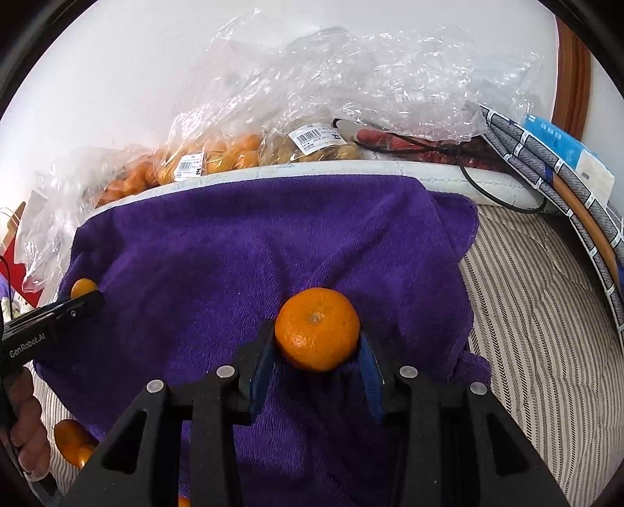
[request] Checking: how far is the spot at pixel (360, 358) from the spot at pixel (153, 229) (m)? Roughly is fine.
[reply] 0.23 m.
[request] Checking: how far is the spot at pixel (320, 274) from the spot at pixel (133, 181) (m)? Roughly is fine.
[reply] 0.33 m.
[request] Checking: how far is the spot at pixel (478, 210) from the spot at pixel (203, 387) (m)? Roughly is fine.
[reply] 0.25 m.
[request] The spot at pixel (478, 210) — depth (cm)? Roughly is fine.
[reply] 19 cm.
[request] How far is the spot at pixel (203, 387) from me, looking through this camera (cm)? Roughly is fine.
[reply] 6 cm.
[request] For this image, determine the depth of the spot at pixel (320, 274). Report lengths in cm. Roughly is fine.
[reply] 15 cm.
